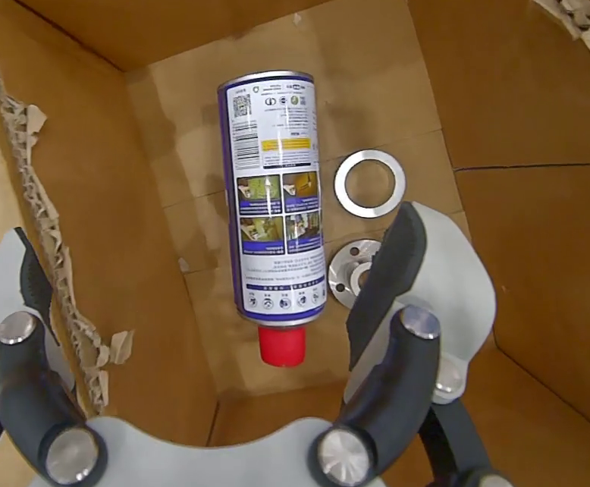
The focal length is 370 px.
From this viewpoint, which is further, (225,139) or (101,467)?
(225,139)

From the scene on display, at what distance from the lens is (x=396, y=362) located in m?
0.08

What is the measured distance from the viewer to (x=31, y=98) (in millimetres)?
148

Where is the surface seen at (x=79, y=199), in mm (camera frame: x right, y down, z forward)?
(-111, -21, 176)

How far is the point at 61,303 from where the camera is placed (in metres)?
0.15

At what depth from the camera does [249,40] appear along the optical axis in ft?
0.87

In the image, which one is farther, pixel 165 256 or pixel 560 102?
pixel 165 256

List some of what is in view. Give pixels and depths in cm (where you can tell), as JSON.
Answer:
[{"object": "blue-and-white spray can", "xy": [275, 200], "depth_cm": 23.3}, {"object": "flanged metal hub", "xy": [352, 268], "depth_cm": 29.7}, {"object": "flat metal ring", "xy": [371, 184]}]

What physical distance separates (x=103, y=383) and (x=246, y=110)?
168 mm

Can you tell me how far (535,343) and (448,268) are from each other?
215 mm

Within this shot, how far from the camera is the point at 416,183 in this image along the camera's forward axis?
0.30m

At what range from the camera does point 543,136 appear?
191mm

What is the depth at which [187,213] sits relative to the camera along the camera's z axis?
0.29 meters

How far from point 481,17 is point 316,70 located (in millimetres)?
113

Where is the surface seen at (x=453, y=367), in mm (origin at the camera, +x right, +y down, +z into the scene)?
(31, 24, 84)

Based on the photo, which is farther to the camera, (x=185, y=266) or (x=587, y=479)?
(x=185, y=266)

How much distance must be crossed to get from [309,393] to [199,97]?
0.25 m

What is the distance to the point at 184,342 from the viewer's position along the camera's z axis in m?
0.28
